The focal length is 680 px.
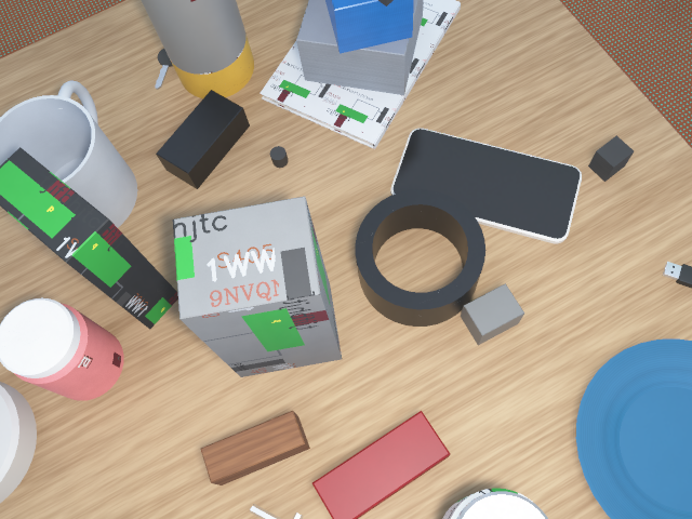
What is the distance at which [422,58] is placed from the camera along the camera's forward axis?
2.136ft

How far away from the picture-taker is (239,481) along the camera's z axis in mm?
528

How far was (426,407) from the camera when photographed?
53.9 centimetres

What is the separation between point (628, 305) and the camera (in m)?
0.558

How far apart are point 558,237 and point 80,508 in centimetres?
44.5

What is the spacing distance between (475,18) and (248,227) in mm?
388

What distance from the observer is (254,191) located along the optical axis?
62.1 centimetres

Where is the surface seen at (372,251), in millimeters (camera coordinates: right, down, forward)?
(21, -7, 540)

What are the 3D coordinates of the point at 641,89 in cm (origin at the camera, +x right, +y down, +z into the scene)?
(66.7, -38.4, 151.7)

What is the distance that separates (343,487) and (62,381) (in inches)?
8.63

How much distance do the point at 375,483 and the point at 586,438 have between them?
6.40 inches

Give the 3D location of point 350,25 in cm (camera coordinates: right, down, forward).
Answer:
(0.4, -19.3, 55.7)

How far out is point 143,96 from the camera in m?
0.669

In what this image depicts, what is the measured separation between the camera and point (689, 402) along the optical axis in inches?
20.54

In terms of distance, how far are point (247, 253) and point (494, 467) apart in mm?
261

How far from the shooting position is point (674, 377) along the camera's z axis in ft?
1.727

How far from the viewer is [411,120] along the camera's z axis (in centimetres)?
63.7
